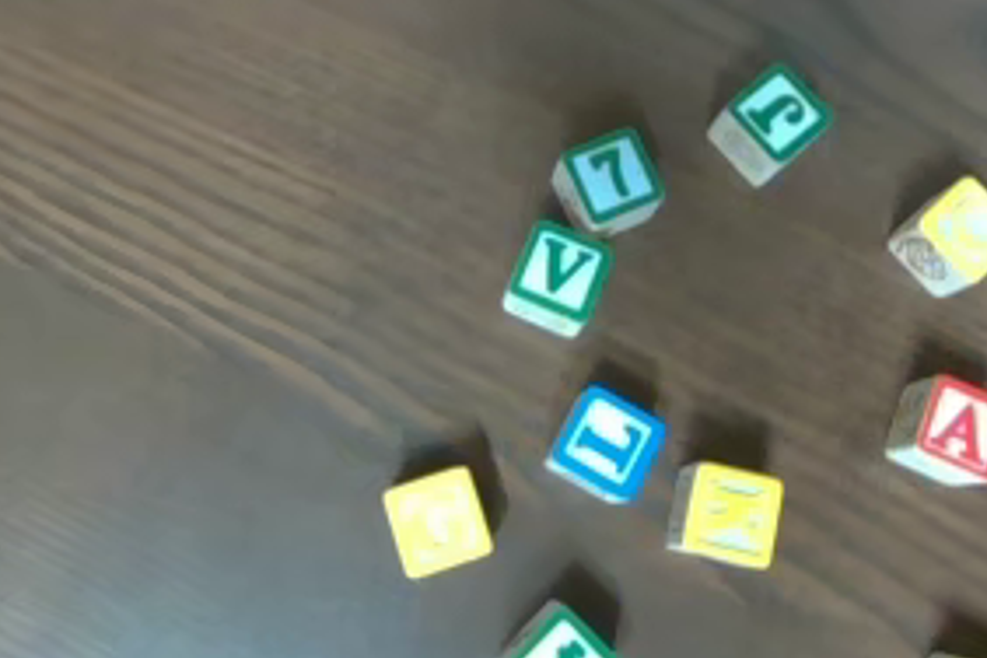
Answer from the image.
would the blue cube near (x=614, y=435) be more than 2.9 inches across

no

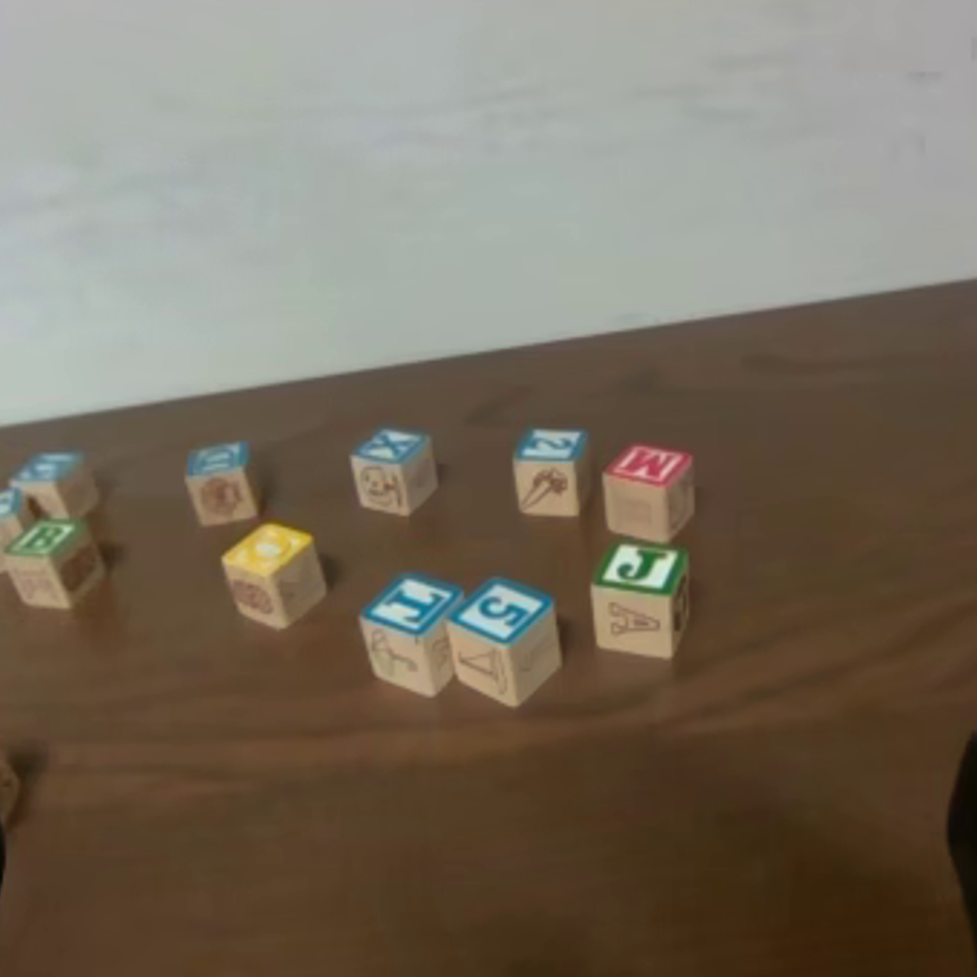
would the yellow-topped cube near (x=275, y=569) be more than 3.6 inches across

no

